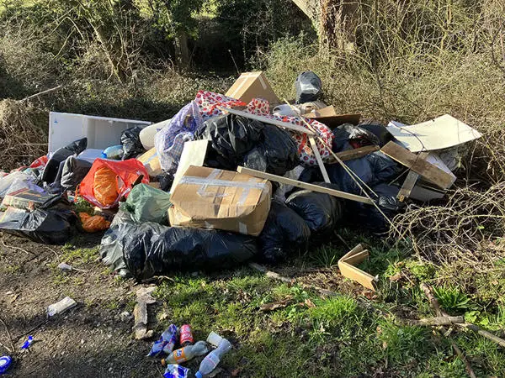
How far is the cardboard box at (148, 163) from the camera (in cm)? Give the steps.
Edges: (145, 152), (160, 173)
Physical size ≈ 27.3 cm
Size in the image = √((160 - 145)² + (173 - 152)²) = 26 px
Focal length ≈ 400 px
Distance from the camera = focal length · physical size / size in the image = 400 · 27.3 / 26 = 420.0 cm
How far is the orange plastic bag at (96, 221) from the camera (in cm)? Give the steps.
Edges: (78, 217), (110, 222)
Physical size ≈ 29.4 cm
Size in the image = √((110 - 78)² + (222 - 217)²) = 32 px
Distance from the camera = focal length · physical size / size in the image = 400 · 29.4 / 32 = 367.5 cm
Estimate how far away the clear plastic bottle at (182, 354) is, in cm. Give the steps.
Edges: (161, 362), (208, 345)
Physical size ≈ 26.8 cm
Size in the image = √((208 - 161)² + (362 - 345)²) = 50 px
Distance from the camera = focal length · physical size / size in the image = 400 · 26.8 / 50 = 214.4 cm
